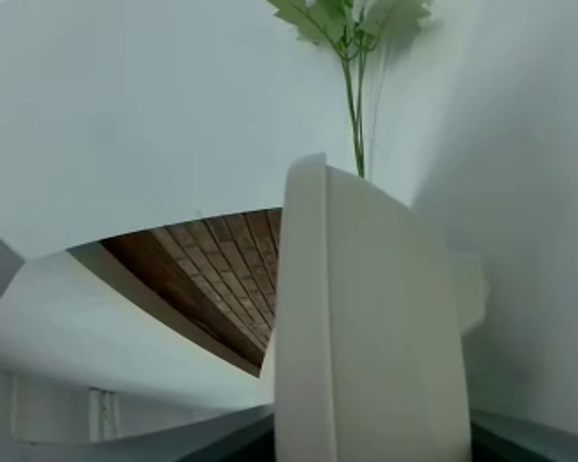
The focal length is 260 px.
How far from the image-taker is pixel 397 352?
58mm

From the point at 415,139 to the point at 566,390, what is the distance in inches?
5.49

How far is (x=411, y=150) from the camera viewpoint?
0.144 metres

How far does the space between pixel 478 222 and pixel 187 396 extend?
2619 mm

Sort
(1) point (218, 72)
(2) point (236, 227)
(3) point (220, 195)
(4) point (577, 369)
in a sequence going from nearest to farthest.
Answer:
(4) point (577, 369), (1) point (218, 72), (3) point (220, 195), (2) point (236, 227)

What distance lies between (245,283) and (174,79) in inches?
32.27

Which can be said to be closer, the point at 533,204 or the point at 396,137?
the point at 533,204

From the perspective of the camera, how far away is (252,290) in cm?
105.7

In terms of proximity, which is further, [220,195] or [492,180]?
[220,195]

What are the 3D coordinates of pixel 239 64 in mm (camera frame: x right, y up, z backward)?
(-59, 173, -271)

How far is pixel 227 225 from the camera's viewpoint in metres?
0.769

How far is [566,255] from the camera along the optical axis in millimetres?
44

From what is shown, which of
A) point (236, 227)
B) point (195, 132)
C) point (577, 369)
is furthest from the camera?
point (236, 227)

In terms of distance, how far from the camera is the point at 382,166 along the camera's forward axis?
206mm

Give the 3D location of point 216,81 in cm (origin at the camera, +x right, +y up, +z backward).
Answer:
(-8.4, 16.0, -28.5)

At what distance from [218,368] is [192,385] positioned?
0.487 metres

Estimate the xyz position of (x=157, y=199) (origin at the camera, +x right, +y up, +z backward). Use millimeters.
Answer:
(-200, 50, -411)

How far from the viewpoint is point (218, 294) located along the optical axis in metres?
1.056

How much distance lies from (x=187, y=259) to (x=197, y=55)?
2.288 ft

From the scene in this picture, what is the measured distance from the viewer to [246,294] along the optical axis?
3.537 feet

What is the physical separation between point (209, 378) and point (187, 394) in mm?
649

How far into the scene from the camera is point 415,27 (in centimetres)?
11.7

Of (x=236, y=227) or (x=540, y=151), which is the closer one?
(x=540, y=151)
